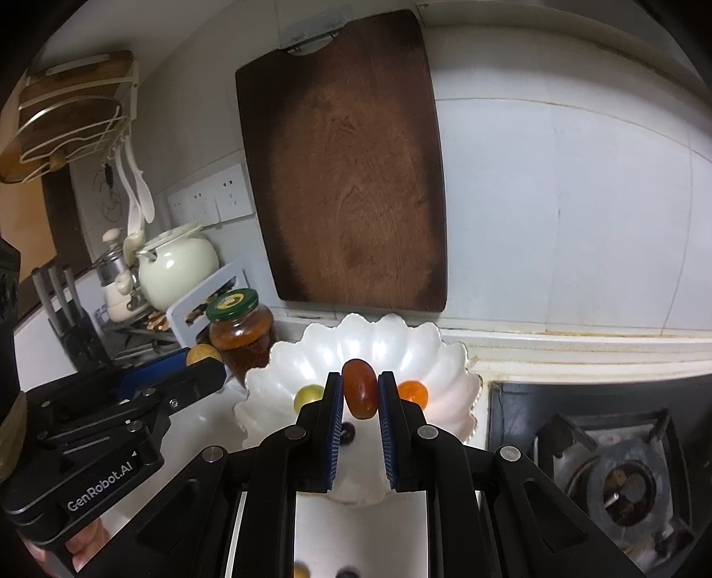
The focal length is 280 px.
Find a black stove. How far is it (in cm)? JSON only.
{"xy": [574, 432], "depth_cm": 18.2}
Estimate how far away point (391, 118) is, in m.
0.245
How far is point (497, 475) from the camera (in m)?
0.058
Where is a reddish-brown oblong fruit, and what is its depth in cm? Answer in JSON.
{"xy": [359, 380], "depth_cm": 11.5}
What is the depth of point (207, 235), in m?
0.472
